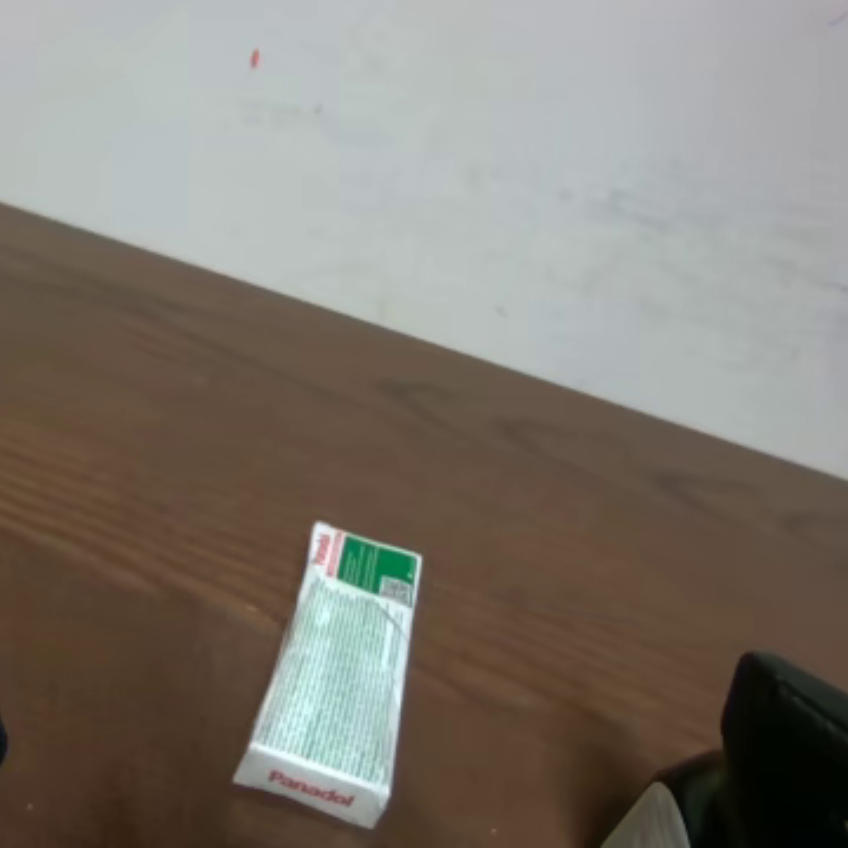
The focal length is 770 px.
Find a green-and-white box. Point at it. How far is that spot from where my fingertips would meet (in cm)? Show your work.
Where the fingertips would meet: pixel (338, 696), depth: about 9.5 cm
Green-and-white box: pixel (321, 754), depth: about 25.1 cm
Ahead = object depth - fingertip depth = 25.1 - 9.5 = 15.6 cm
Right of the fingertips: about -0.7 cm
Down from the fingertips: about 7.5 cm
Straight-line distance = sqrt(ahead^2 + right^2 + down^2) = sqrt(15.6^2 + (-0.7)^2 + 7.5^2) = 17.3 cm
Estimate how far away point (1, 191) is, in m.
0.636
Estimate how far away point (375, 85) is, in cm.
53.9
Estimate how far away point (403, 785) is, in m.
0.281
